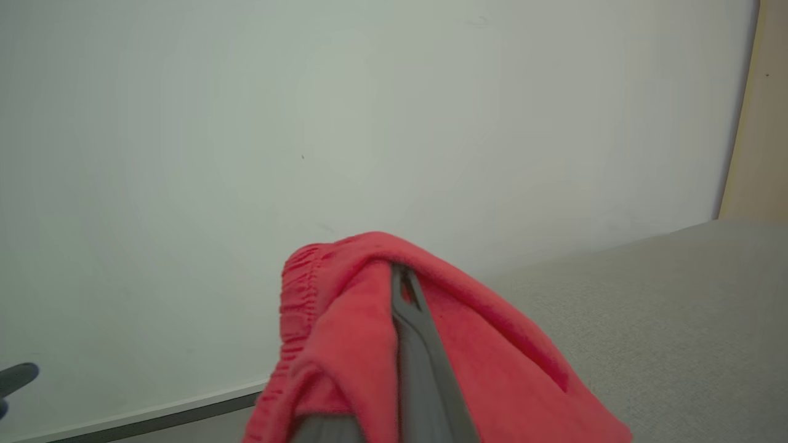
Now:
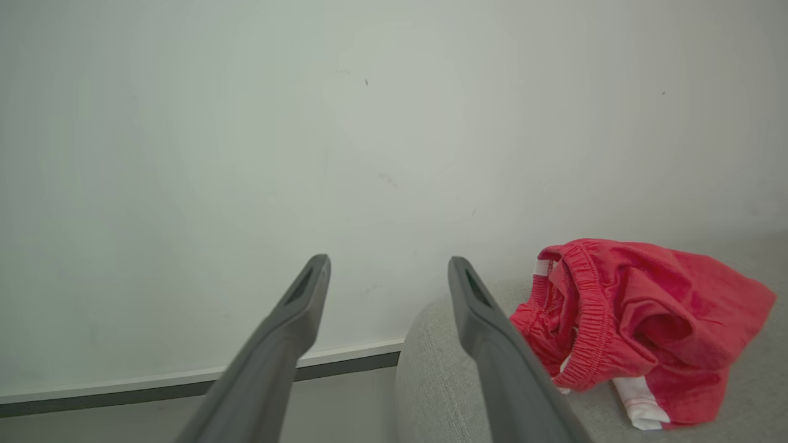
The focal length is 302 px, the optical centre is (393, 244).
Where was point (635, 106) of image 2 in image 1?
[506, 163]
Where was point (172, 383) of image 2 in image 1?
[148, 419]
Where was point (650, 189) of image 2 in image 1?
[530, 220]
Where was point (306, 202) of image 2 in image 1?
[262, 252]
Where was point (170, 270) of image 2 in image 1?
[146, 318]
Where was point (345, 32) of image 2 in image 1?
[283, 127]
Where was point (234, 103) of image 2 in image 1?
[199, 182]
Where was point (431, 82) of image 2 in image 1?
[353, 158]
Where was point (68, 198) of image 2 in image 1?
[56, 264]
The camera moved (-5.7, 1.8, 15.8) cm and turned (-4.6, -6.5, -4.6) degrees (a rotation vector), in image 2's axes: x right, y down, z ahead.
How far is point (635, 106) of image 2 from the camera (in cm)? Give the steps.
In image 1: (506, 163)
Lens distortion: too large to triangulate
Depth by eye: about 52.1 cm
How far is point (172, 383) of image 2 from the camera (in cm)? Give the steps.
In image 1: (148, 419)
Lens distortion: too large to triangulate
Depth by eye: about 63.1 cm
